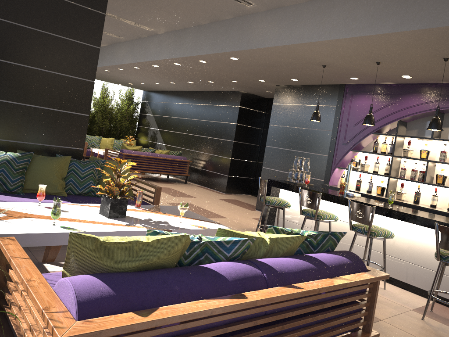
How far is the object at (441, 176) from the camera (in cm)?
577.8
